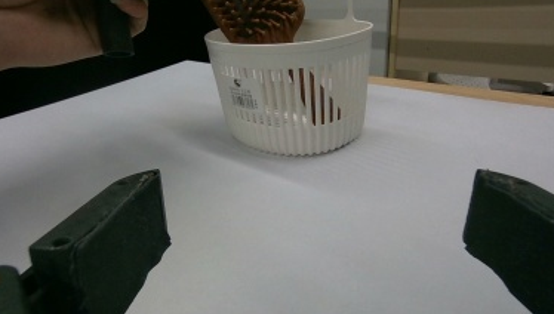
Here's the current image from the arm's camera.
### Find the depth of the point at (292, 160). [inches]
11.4 in

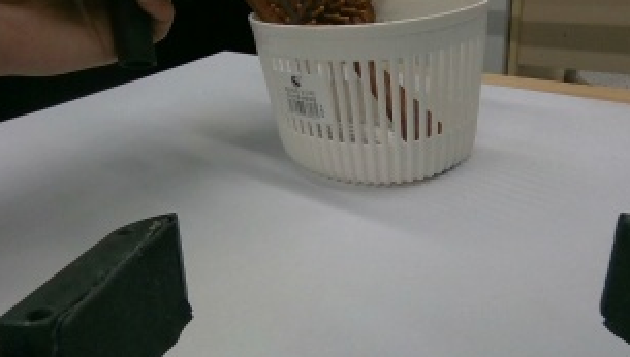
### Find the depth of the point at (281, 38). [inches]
10.4 in

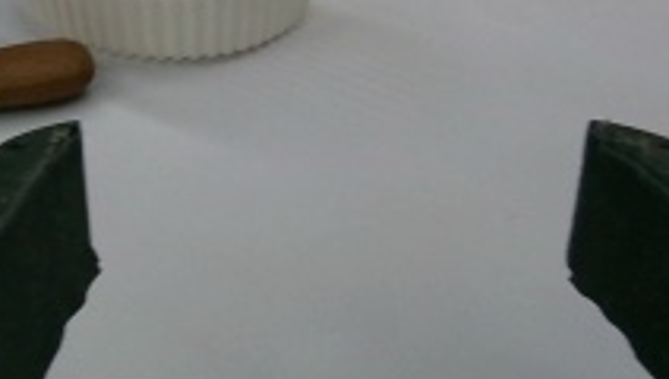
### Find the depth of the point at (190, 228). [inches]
8.1 in

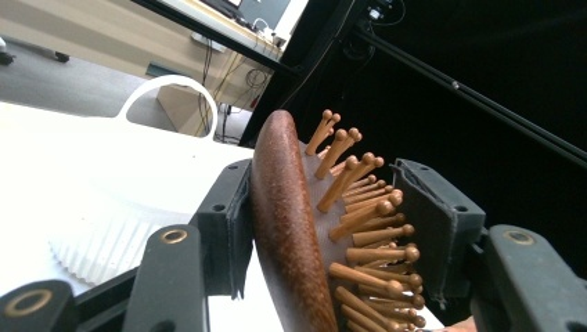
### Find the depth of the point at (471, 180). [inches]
43.7 in

